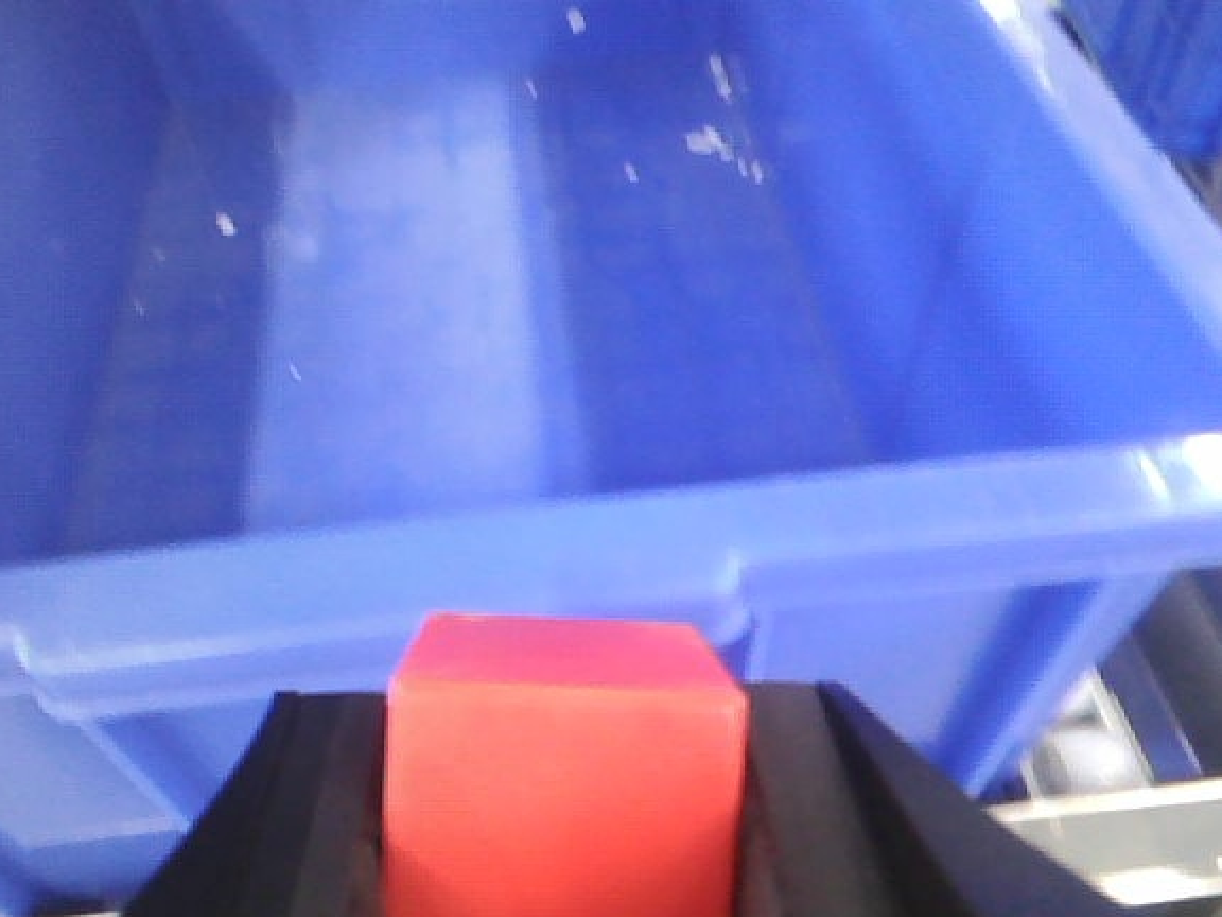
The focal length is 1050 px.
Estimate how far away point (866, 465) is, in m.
0.41
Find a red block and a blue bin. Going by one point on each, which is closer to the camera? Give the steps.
Red block: pixel (567, 754), depth: about 9.4 cm
Blue bin: pixel (794, 327), depth: about 46.0 cm
Comparison: 9.4 < 46.0
Answer: red block
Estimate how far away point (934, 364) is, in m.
0.34
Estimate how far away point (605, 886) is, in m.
0.10
